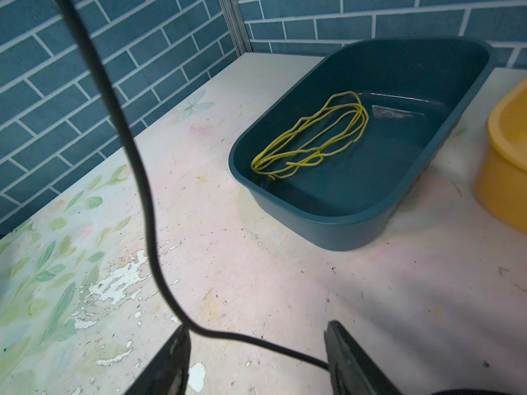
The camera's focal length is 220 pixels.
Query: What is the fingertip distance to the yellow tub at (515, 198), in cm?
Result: 19.2 cm away.
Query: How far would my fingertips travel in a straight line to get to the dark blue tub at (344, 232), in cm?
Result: It's 9.7 cm.
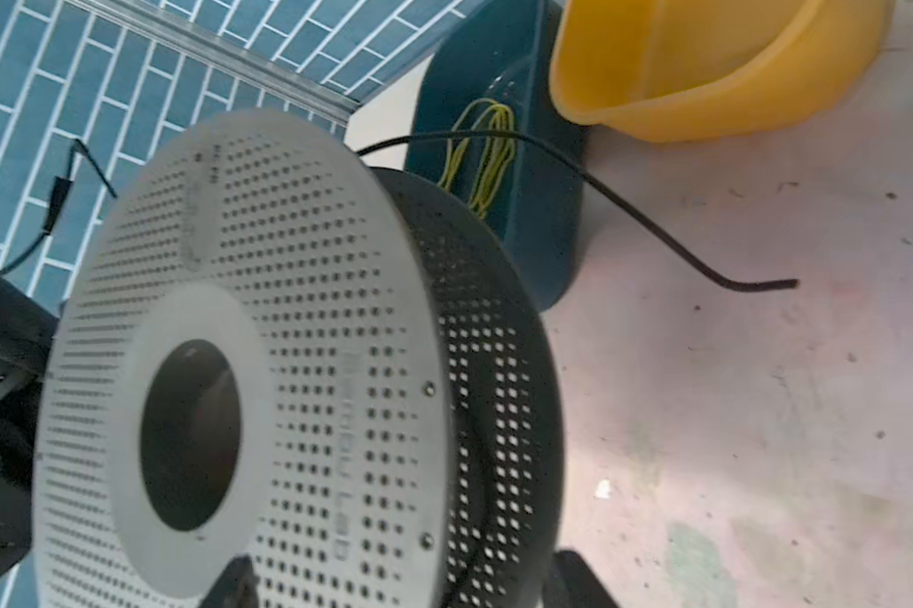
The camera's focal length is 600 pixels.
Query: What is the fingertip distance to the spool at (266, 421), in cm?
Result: 7.9 cm away.
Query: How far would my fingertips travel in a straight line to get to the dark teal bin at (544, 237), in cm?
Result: It's 30.6 cm.
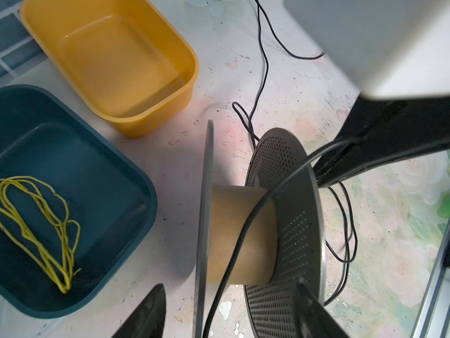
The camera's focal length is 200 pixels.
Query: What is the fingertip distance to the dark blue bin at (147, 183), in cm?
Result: 17.3 cm away.
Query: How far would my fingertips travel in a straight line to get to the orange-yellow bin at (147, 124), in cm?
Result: It's 25.4 cm.
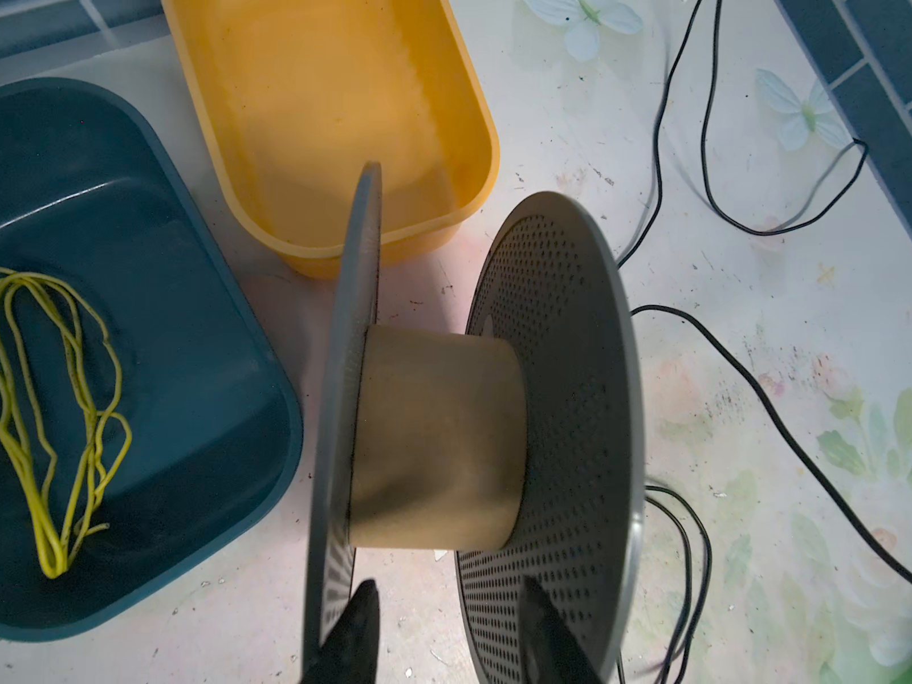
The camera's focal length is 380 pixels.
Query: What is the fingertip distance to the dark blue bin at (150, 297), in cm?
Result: 26.7 cm away.
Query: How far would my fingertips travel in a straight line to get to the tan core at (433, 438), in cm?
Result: It's 4.9 cm.
